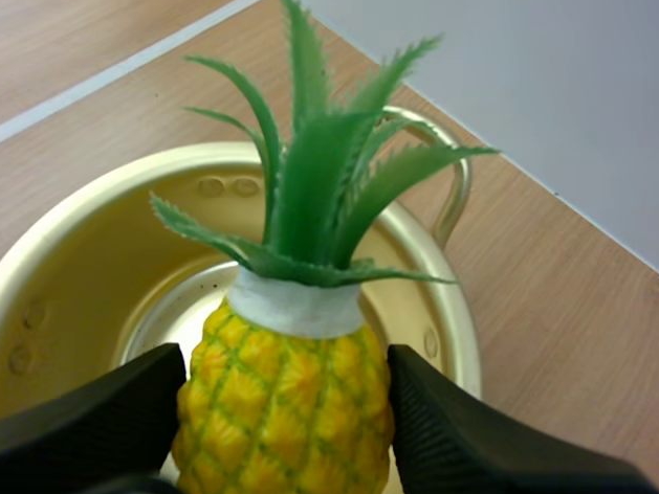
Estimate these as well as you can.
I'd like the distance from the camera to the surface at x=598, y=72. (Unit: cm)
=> ~20 centimetres
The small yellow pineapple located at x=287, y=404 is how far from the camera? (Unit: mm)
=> ~86 millimetres
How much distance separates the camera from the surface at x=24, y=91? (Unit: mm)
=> ~262 millimetres
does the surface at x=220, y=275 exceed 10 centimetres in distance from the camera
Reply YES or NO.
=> YES
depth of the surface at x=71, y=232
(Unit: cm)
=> ~15 centimetres
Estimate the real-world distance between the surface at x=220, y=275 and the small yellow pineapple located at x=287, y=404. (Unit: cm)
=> ~13 centimetres
